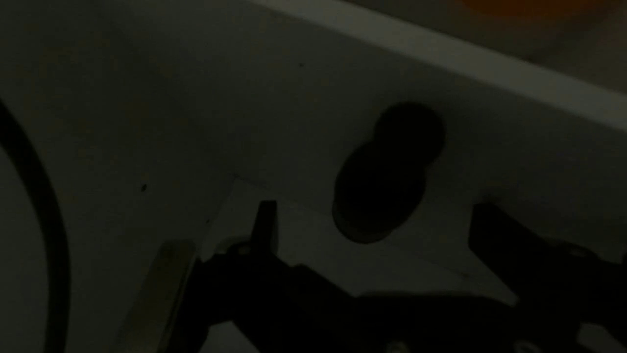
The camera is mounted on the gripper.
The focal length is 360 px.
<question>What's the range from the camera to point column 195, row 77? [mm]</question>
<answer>It's about 167 mm away.</answer>
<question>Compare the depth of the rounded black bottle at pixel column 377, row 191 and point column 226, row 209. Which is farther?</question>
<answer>Point column 226, row 209 sits farther back.</answer>
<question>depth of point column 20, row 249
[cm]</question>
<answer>15.9 cm, roughly.</answer>
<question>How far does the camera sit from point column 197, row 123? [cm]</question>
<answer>About 24.1 cm.</answer>
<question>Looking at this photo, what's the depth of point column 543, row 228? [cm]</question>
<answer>15.7 cm.</answer>
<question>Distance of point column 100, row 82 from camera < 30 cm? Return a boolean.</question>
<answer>true</answer>
